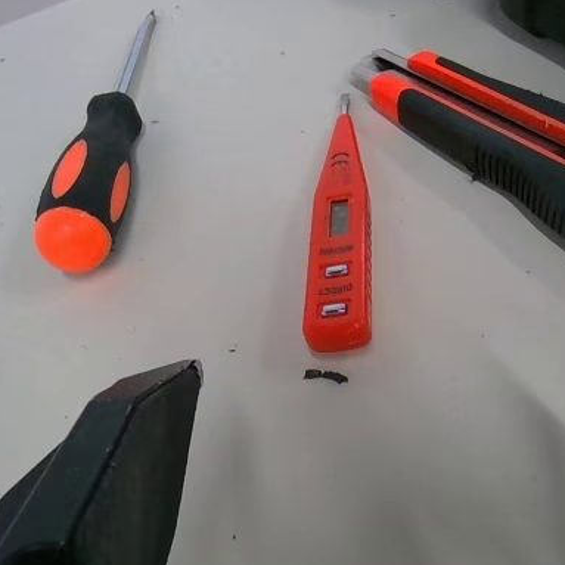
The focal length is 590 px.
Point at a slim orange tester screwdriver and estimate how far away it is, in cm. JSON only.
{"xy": [337, 316], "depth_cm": 15.0}
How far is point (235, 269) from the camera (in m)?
0.178
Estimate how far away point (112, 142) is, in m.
0.197
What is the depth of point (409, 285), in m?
0.165
